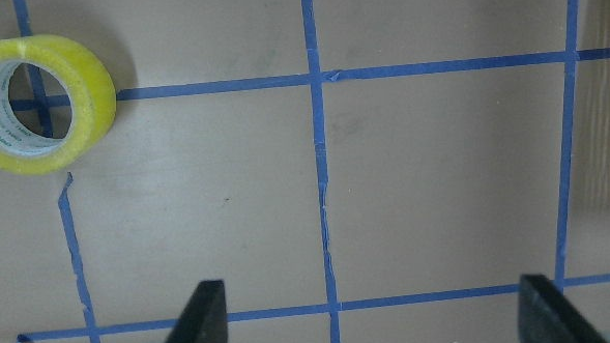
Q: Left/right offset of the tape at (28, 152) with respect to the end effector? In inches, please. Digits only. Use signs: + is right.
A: -10.5
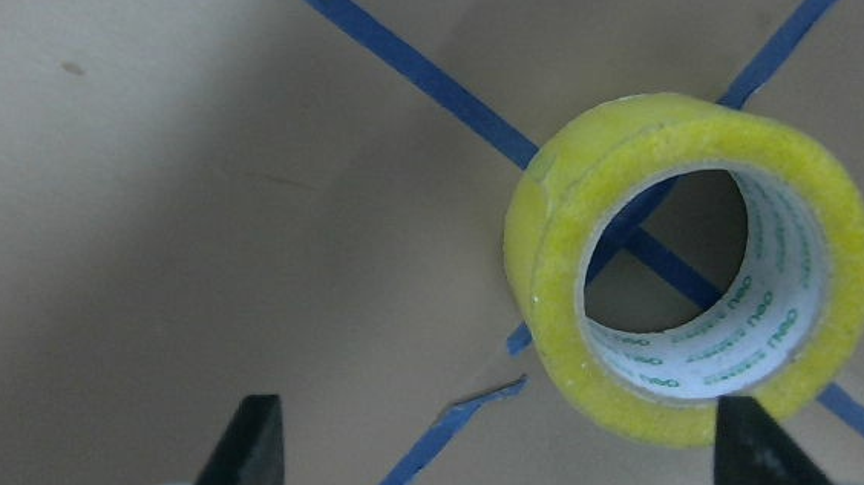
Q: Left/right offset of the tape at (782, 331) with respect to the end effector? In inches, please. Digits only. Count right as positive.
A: 4.0
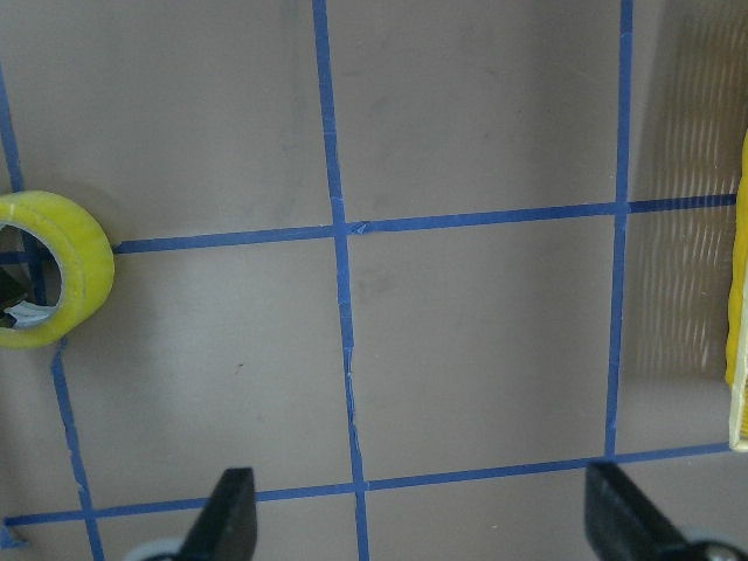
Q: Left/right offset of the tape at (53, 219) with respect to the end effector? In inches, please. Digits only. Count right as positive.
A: -9.4
